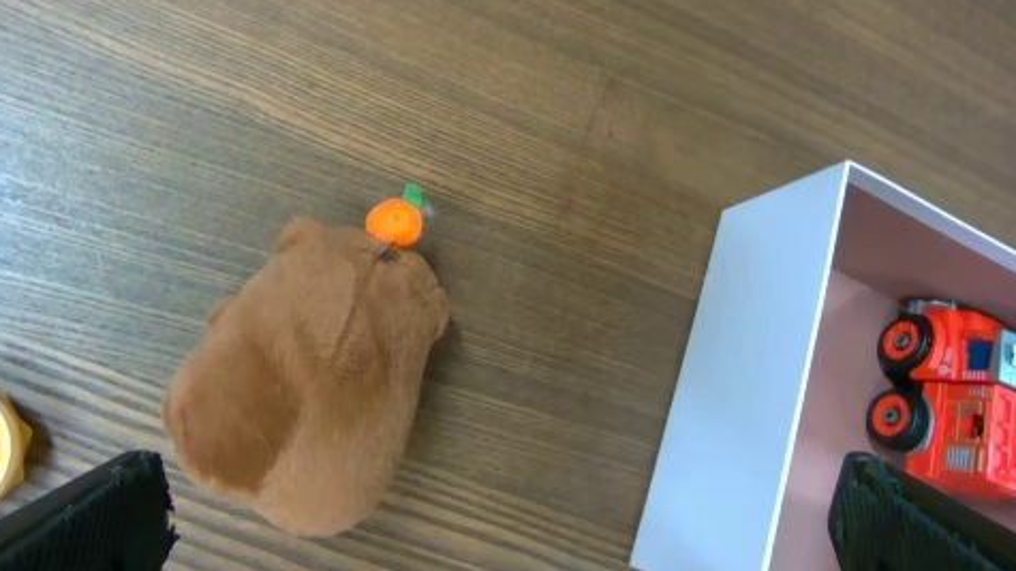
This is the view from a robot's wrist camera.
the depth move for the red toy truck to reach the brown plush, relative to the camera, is closer
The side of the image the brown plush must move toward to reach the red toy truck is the right.
